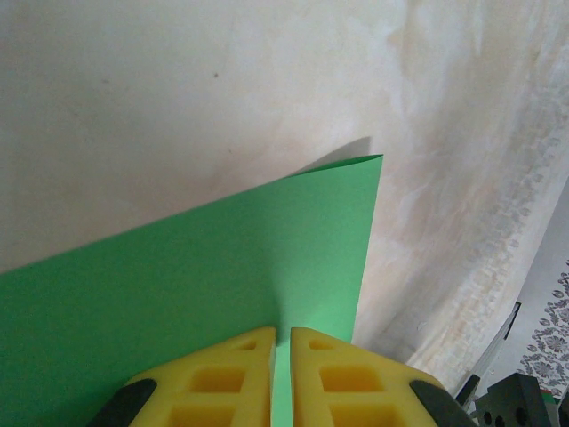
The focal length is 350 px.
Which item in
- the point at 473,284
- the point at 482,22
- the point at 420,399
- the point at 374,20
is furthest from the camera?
the point at 473,284

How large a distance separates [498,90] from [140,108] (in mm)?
163

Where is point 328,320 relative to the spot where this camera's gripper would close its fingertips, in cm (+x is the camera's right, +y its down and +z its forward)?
(1.5, -0.1, 1.8)

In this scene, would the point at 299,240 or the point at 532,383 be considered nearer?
the point at 299,240

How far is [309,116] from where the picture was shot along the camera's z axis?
7.5 centimetres

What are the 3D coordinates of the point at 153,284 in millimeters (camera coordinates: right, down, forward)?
(-22, 12, 60)

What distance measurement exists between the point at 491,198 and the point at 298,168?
0.599 ft

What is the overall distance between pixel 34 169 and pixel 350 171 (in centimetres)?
6.8

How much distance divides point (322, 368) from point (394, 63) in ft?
0.251

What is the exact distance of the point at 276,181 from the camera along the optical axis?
0.240 feet

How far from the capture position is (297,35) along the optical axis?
6.5 centimetres

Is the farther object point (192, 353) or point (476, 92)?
point (476, 92)

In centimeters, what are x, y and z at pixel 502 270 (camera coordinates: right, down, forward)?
(22.4, 5.4, 34.7)

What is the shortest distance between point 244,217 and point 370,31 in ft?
0.170

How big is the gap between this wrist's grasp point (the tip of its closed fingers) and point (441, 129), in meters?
0.093

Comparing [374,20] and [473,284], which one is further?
[473,284]

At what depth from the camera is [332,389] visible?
2.85 inches

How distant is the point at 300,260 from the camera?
0.089 m

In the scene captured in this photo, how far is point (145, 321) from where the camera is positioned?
0.203 ft

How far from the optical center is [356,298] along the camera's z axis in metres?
0.120

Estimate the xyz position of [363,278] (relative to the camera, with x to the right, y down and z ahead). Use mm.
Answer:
(29, 22, 122)

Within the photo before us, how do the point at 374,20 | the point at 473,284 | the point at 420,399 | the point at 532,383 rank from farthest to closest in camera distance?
the point at 473,284, the point at 532,383, the point at 374,20, the point at 420,399

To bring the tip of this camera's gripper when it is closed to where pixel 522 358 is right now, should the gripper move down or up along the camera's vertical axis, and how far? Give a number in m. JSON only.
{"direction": "down", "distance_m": 0.227}

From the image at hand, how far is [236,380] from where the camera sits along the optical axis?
71 mm

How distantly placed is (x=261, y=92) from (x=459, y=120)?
102mm

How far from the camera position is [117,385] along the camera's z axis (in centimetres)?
6.3

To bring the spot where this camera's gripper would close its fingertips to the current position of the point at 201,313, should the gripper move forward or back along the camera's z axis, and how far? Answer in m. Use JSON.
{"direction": "back", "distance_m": 0.023}
